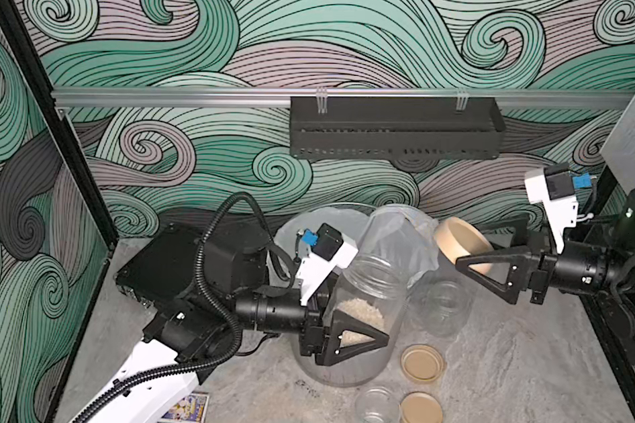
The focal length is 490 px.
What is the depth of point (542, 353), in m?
1.028
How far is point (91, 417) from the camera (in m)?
0.445
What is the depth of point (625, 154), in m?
0.998
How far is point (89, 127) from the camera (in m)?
1.041
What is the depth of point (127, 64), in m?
0.945
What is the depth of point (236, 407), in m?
0.946
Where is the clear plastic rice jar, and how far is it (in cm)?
(446, 307), 99.5 cm
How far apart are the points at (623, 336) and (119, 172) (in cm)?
105.4
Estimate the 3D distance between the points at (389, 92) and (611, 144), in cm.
45.9
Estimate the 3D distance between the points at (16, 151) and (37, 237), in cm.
16.7
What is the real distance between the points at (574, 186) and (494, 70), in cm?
53.1
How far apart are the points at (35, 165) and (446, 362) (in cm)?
91.2
